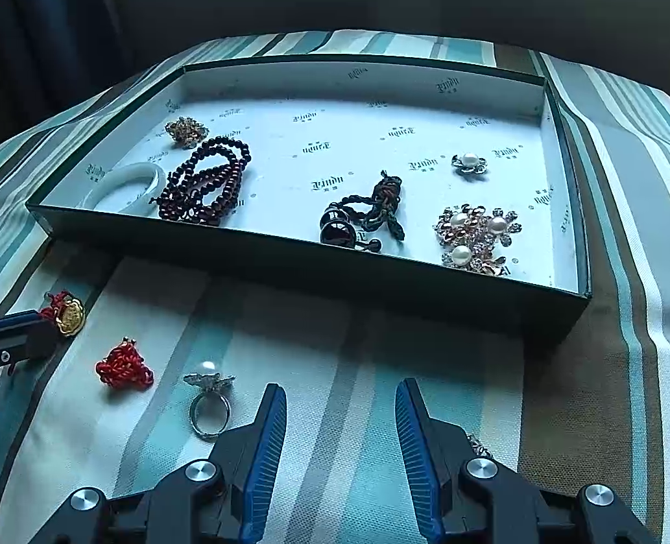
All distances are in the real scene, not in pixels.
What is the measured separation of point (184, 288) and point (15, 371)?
11.7 centimetres

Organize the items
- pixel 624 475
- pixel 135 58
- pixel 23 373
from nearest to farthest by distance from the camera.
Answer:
pixel 624 475
pixel 23 373
pixel 135 58

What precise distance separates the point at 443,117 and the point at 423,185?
8.6 cm

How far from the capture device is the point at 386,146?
9.82 inches

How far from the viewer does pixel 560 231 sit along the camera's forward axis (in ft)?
0.571

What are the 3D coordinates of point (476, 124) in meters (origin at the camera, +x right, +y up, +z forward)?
(0.101, 0.107, 0.261)

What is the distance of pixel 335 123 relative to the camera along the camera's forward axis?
0.277 metres

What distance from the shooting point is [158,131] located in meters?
0.312

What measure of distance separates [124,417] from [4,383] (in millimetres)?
100

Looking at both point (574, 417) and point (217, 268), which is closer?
point (574, 417)

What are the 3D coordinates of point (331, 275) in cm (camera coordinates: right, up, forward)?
(-0.2, -0.2, 16.1)

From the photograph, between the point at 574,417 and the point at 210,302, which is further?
the point at 210,302

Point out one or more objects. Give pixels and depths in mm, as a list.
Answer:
- small pearl flower (469, 163): 220 mm
- pearl cluster brooch (477, 238): 170 mm

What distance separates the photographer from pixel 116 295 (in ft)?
0.635

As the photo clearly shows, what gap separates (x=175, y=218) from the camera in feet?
0.694

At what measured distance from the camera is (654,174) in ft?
0.716

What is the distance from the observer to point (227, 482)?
0.072 m

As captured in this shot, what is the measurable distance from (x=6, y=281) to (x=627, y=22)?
93.9cm
